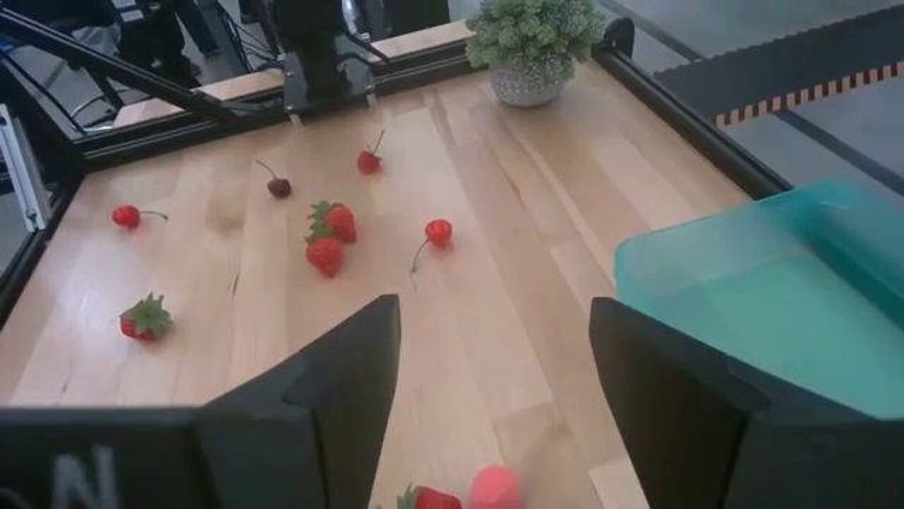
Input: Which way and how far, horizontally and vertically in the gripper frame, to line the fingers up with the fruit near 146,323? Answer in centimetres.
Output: Move the gripper 26.9 centimetres left and 13.6 centimetres down.
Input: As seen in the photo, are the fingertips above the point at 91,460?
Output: Yes.
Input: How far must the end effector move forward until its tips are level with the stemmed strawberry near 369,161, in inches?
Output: Something like 16.8 inches.
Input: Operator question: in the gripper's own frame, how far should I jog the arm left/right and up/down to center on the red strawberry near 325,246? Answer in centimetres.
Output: It's 12.4 centimetres left and 8.5 centimetres down.
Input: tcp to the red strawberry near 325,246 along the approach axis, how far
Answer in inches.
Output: 11.5 inches along the approach axis.
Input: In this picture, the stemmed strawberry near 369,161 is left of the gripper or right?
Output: Going by the photo, left.
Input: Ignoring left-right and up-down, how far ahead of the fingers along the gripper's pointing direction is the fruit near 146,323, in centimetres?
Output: Around 24.3 centimetres to go.
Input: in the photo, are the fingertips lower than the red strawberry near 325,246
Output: Yes.
